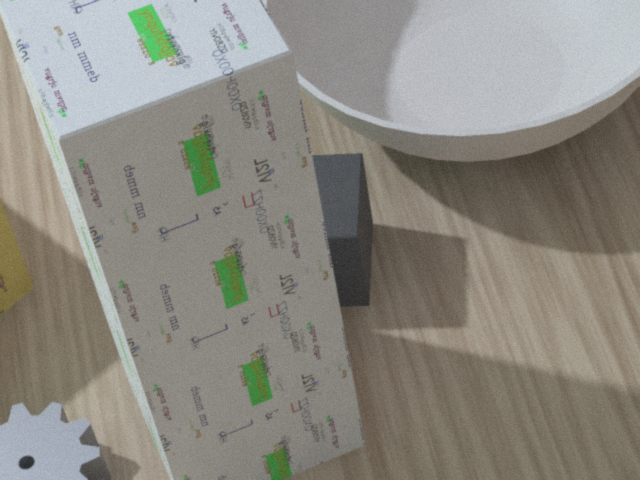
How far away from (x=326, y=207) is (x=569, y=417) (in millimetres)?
118

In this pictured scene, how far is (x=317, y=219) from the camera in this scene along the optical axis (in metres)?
0.548

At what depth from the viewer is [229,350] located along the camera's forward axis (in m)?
0.576

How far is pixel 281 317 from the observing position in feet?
1.884

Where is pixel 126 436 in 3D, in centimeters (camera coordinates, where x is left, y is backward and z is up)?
(7.1, -66.0, -7.2)

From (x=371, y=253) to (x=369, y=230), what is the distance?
1.0cm

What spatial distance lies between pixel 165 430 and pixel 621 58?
0.262 meters

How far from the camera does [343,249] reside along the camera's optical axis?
659 mm

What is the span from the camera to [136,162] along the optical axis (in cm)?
50.1

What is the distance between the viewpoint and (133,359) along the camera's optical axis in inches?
22.06

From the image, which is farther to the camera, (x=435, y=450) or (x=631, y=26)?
(x=631, y=26)

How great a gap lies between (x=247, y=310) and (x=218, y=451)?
0.069 metres

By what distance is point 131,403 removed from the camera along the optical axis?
0.669 meters

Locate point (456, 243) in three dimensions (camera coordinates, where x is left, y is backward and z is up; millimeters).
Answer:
(-53, -700, -1)

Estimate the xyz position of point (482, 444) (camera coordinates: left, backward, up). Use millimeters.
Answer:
(-58, -639, -73)

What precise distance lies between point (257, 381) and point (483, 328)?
0.115 m

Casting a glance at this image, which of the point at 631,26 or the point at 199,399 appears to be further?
the point at 631,26

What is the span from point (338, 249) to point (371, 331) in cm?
3.8

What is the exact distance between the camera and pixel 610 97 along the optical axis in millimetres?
665

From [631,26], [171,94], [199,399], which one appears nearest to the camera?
[171,94]

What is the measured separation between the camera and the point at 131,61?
0.500 meters

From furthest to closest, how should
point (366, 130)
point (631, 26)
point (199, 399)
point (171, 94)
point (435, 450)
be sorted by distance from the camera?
point (631, 26) → point (366, 130) → point (435, 450) → point (199, 399) → point (171, 94)
